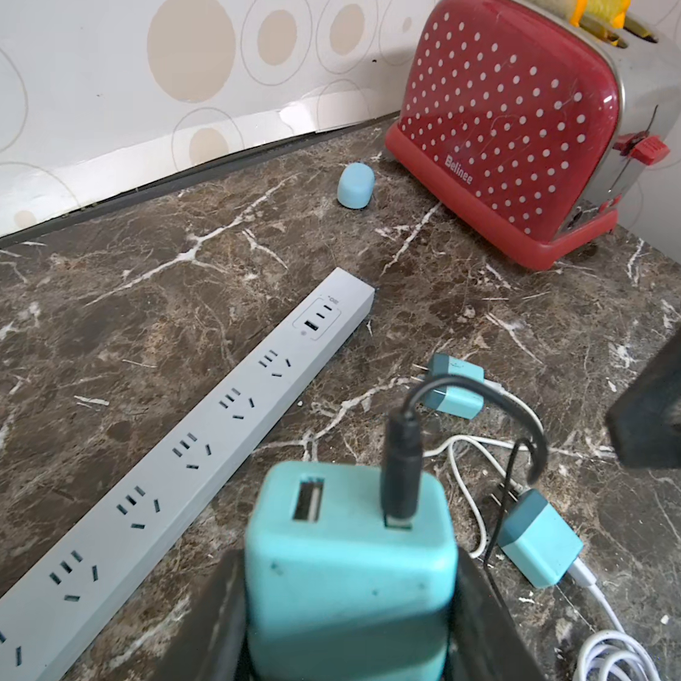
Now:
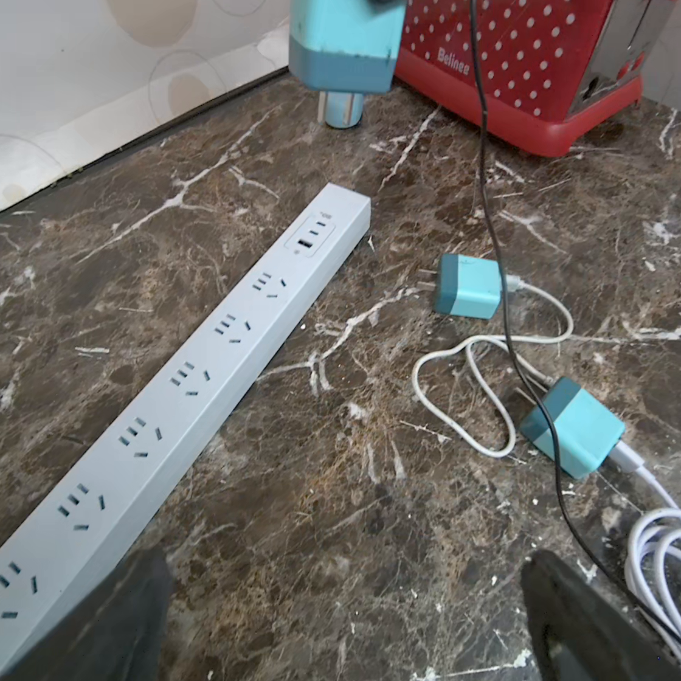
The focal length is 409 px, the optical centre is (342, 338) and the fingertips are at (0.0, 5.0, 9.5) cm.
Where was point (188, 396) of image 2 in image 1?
[188, 469]
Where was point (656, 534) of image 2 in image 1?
[603, 652]
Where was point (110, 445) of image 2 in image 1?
[107, 512]
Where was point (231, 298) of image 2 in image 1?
[238, 372]
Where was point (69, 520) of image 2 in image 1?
[59, 588]
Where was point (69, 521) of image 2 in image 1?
[59, 590]
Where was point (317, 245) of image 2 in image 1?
[322, 329]
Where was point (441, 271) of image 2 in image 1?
[432, 368]
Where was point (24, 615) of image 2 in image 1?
out of view
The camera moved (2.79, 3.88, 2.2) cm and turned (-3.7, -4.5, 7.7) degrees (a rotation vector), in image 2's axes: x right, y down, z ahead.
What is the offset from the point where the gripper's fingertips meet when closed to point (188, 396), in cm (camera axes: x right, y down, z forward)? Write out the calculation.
In image 1: (188, 469)
Lens distortion: small, but non-square pixels can throw off triangulation
Depth by eye ≈ 25.2 cm
Right of the camera ≈ -9.5 cm
Down from the camera ≈ 3.3 cm
From the fingertips = (right, down, depth) − fingertips = (-9.5, 3.3, 25.2) − (0.0, 5.0, 9.5) = (-9.5, -1.7, 15.7) cm
If I closed now, would that point be between the fingertips? no
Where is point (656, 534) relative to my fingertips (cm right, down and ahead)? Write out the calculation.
In image 1: (603, 652)
Lens distortion: small, but non-square pixels can throw off triangulation
Depth by eye ≈ 22.1 cm
Right of the camera ≈ 17.1 cm
Down from the camera ≈ 10.0 cm
From the fingertips = (right, down, depth) − fingertips = (17.1, 10.0, 22.1) − (0.0, 5.0, 9.5) = (17.1, 5.0, 12.6) cm
If I closed now, would that point be between the fingertips? no
